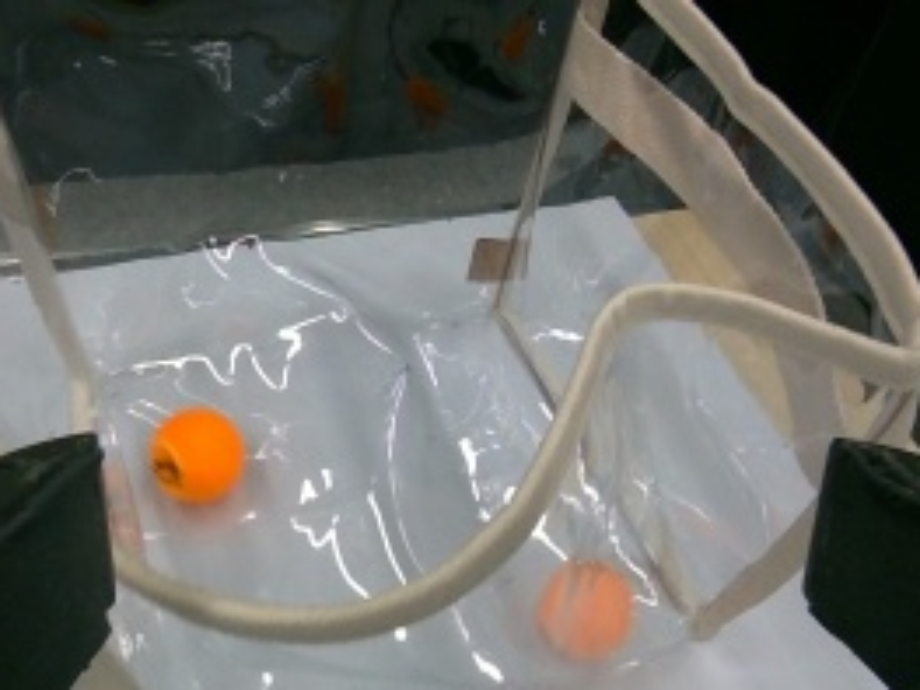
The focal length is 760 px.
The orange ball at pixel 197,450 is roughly 1.5 inches across.
